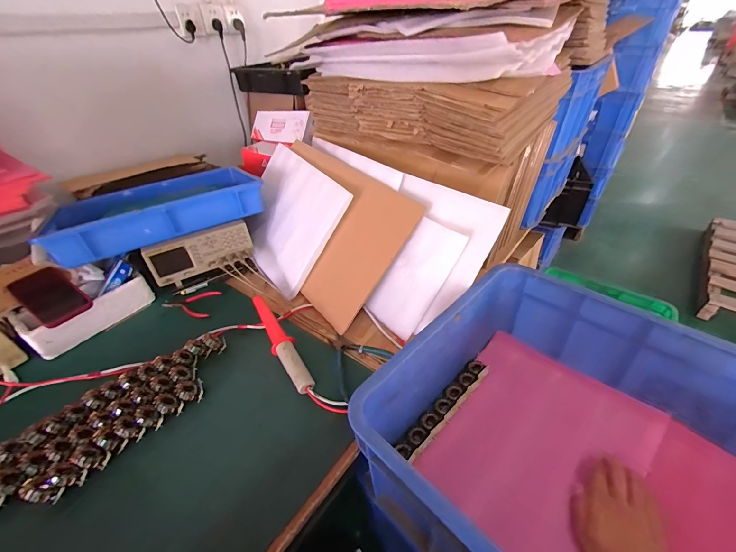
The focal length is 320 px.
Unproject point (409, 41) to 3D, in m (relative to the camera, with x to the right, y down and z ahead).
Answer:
(0.063, -0.358, 0.489)

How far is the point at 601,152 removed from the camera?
1725 mm

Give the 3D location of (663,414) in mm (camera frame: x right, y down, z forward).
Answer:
(452, 212, 488)

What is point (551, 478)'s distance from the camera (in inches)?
18.18

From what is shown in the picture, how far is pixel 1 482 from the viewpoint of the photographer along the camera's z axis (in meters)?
0.399

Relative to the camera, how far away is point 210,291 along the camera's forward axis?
744 millimetres

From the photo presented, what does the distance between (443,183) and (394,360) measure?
0.393 metres

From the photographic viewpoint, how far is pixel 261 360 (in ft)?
1.845

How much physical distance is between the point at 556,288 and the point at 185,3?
4.236ft

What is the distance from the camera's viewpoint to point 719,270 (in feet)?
5.232

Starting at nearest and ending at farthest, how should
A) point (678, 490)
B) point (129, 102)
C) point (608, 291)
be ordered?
point (678, 490), point (129, 102), point (608, 291)

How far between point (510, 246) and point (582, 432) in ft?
1.571

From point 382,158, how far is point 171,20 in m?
0.842

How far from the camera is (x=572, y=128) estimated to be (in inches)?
30.57

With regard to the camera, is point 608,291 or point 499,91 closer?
point 499,91

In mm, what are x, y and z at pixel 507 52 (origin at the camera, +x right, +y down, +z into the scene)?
(184, -294, 420)

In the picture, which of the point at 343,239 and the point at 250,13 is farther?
the point at 250,13

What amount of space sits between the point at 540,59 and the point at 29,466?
3.189ft

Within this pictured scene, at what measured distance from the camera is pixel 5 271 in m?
0.636

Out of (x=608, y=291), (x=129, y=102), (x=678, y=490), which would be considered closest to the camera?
(x=678, y=490)

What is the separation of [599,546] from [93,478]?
0.644 metres

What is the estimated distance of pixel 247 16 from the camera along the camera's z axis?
1.172 meters

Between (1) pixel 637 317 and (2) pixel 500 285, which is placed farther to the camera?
(2) pixel 500 285
